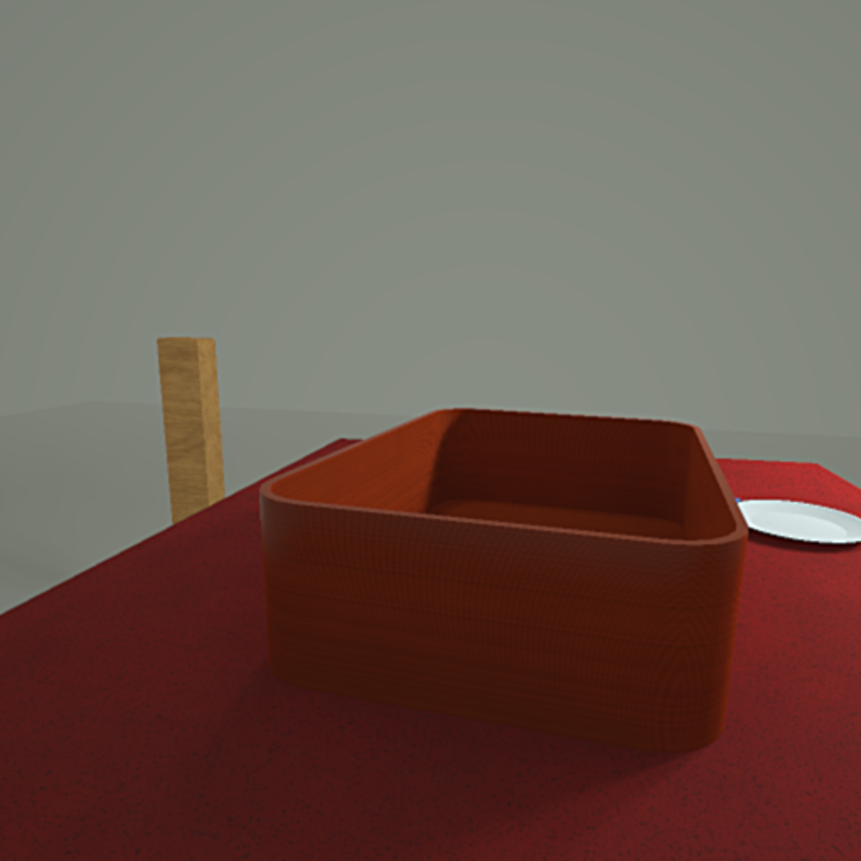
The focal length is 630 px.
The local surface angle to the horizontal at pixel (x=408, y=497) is 90 deg.
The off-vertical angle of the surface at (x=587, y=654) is 0 deg.
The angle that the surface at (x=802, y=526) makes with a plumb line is 90 deg.
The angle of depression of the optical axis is 10 deg.
